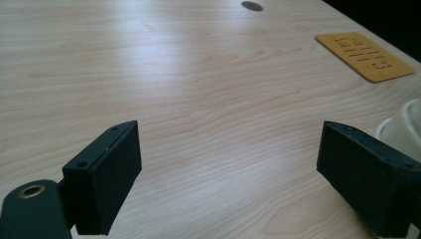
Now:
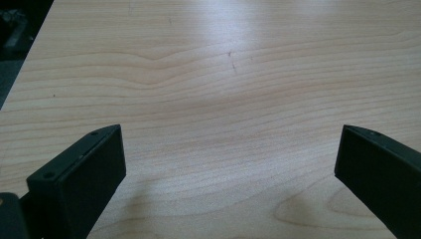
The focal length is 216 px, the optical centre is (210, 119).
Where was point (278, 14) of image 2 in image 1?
[82, 104]
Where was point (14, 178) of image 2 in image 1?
out of view
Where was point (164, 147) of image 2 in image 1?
out of view
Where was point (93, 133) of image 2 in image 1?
on the gripper
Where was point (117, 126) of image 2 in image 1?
on the gripper
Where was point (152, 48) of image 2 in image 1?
out of view
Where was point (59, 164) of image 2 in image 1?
on the gripper
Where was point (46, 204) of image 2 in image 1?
on the gripper
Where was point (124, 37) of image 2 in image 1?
out of view
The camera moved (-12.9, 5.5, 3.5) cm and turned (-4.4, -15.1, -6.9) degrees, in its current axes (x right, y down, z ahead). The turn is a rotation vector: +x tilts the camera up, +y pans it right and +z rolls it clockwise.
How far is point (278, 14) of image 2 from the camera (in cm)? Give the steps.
Match in image 1: (82, 104)
Lens distortion: small
Corrected for the turn = (82, 104) rotated by (4.4, 15.1, 6.9) degrees = (152, 79)
Parallax in x = 152 - 278 = -126 px
Pixels from centre = 152 - 210 = -58 px
Depth = (focal length * move right - pixels from centre * move ahead) / parallax = (216 * (-12.9) - (-58) * 3.5) / (-126) = (-2786.4 - (-203)) / (-126) = -2583.4 / (-126) = 20.5 cm
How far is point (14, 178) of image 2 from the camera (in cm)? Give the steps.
Match in image 1: out of view, so can't triangulate
Depth by eye ~ 10.7 cm
